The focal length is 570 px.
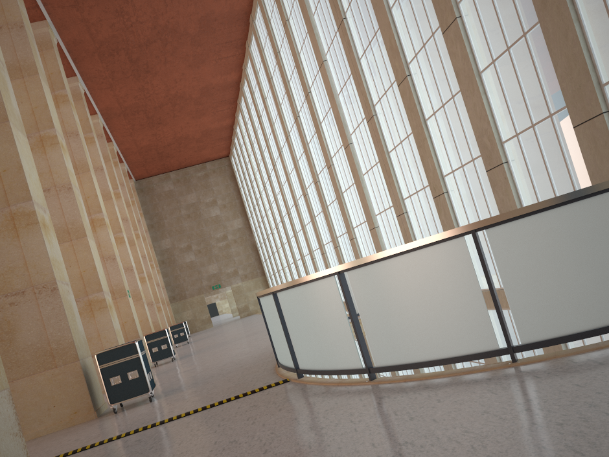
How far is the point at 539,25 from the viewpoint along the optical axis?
11.2m

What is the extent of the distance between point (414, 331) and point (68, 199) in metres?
16.6

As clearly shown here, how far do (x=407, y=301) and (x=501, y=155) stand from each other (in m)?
6.94

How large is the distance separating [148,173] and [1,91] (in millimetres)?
46325

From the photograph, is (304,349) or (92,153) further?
(92,153)

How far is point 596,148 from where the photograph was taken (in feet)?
33.9

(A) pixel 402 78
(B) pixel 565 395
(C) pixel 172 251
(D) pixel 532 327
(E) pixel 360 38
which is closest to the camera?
(B) pixel 565 395

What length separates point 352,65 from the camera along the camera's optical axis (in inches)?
812

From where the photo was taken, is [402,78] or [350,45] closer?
[402,78]

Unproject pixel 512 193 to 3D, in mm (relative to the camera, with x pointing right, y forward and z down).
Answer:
(4707, 13179, -784)

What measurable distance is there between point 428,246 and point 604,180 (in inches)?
194

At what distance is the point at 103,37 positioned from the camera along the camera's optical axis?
31200 millimetres

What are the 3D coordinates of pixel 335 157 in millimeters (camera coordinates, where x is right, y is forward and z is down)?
(1395, 25849, -3156)

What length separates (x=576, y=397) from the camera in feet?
16.5

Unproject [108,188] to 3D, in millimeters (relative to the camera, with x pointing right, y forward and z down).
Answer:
(-11569, 33876, -2359)

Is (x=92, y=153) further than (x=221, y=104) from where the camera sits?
No

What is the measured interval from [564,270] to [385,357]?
2.67m

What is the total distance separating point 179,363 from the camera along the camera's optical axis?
2302 centimetres

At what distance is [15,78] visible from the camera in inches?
827

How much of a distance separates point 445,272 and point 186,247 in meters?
56.0

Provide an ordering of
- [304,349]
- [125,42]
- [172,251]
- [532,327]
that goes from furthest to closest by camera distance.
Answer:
[172,251] > [125,42] > [304,349] > [532,327]

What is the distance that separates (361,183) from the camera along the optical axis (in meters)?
23.1

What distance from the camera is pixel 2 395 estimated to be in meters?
8.41
